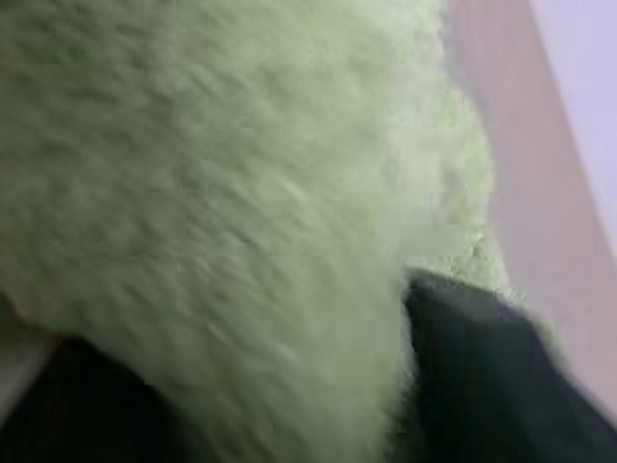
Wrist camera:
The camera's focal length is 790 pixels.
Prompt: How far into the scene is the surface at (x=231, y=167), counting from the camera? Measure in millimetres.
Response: about 61 mm

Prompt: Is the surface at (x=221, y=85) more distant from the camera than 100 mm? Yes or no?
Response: no

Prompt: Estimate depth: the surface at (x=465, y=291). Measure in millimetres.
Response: about 78 mm

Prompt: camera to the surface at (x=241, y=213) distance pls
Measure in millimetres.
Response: about 61 mm

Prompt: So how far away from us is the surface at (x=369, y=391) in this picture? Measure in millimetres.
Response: about 69 mm

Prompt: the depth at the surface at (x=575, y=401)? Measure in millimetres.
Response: about 69 mm

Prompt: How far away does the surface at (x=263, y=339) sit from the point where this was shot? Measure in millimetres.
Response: about 63 mm

